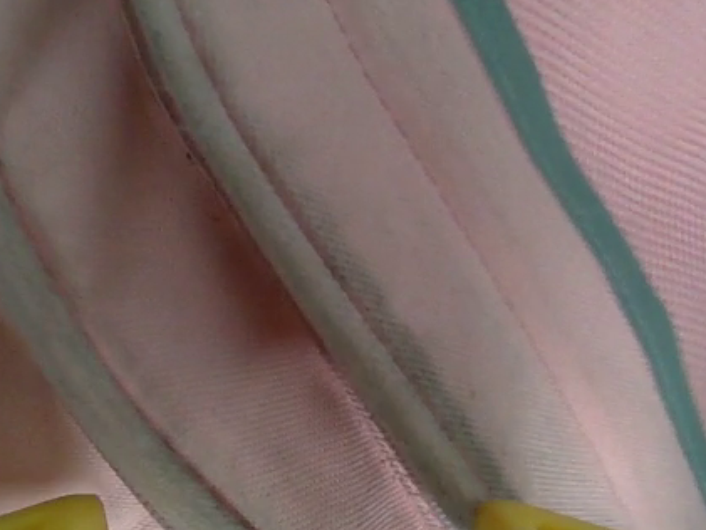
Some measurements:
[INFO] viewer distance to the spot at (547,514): 9 centimeters
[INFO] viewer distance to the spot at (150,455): 9 centimeters
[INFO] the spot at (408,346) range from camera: 9 centimeters
